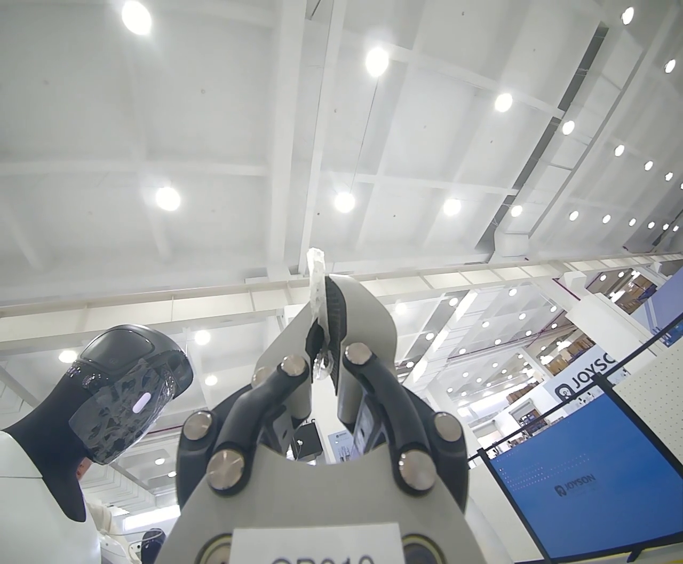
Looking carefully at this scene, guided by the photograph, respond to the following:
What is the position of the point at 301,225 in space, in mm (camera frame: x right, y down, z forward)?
(-568, -1041, 4591)

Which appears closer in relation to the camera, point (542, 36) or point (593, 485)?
point (593, 485)

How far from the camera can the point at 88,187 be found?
349.0 centimetres

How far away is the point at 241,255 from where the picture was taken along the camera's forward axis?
466.3cm

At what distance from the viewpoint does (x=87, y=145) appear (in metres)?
3.253

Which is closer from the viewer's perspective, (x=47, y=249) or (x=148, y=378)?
(x=148, y=378)

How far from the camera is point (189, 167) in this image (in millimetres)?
3656

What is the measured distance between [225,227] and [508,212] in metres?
6.033

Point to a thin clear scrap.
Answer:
(315,267)

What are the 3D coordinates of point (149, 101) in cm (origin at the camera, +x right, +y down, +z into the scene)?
(-240.4, -242.7, 316.7)

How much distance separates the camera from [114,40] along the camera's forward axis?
2696 millimetres

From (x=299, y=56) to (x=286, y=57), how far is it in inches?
6.42

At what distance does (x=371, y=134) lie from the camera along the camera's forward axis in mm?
4044

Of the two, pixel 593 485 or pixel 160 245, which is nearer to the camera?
pixel 593 485

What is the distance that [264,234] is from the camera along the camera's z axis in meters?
4.565

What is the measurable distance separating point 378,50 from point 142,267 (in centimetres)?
486.8

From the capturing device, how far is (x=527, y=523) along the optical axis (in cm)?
184.1

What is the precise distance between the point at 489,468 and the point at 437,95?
491.0cm
